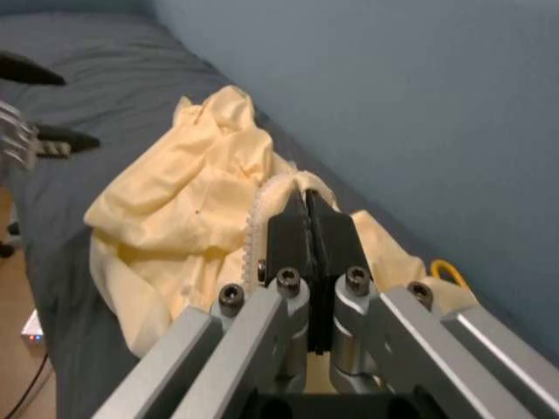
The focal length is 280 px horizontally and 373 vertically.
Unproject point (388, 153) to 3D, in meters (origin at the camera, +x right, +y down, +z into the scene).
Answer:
(0.242, -0.090, 0.611)

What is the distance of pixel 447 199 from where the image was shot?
1.796 ft

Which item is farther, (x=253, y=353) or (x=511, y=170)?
(x=511, y=170)

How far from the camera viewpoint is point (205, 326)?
0.08 metres

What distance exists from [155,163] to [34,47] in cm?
67.7

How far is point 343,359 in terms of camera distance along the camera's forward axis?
0.10 meters

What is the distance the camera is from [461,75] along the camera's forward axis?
19.00 inches

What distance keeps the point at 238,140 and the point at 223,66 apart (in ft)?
1.93

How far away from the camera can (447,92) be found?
1.658 feet

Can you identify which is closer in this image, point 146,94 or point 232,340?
point 232,340

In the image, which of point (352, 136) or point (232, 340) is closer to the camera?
point (232, 340)

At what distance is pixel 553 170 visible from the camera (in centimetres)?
42.7

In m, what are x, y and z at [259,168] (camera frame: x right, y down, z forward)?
(-0.026, -0.049, 0.460)

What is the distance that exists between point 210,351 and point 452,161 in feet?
1.88

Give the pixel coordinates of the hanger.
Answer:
[445, 270]

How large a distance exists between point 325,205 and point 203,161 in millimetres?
382

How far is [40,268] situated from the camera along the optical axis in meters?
0.40

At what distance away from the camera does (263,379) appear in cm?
7.2

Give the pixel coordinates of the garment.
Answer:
(174, 201)
